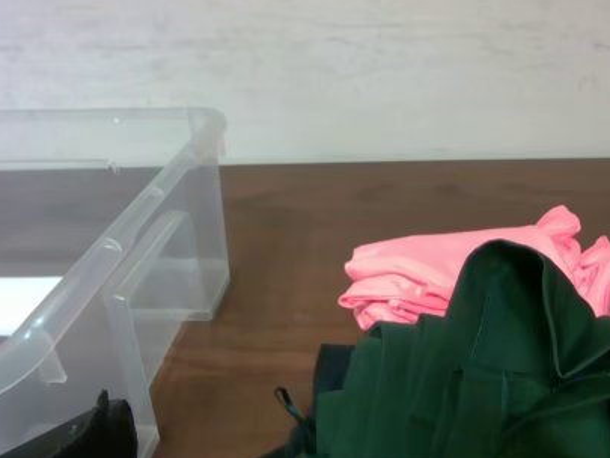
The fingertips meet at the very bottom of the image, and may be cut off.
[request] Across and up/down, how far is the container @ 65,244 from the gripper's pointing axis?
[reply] To line the gripper up with the container @ 65,244 in its own frame, it should move 26.5 centimeters to the left and 8.4 centimeters down.
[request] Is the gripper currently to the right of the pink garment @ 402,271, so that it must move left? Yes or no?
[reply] No
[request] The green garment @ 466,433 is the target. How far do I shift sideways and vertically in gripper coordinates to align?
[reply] Move the gripper 3.3 centimeters to the right and 6.3 centimeters down.
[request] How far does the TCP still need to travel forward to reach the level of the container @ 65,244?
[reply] That'd be 30.7 centimeters.
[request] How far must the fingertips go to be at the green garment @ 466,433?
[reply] 10.0 centimeters, roughly.
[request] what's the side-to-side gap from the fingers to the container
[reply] Just about 26.5 centimeters to the left.
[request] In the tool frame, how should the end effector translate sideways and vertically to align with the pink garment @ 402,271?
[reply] Aligning the claw with the pink garment @ 402,271 in the tool frame takes 1.7 centimeters to the right and 7.9 centimeters down.
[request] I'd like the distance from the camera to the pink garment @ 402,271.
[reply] 35.0 centimeters or so.
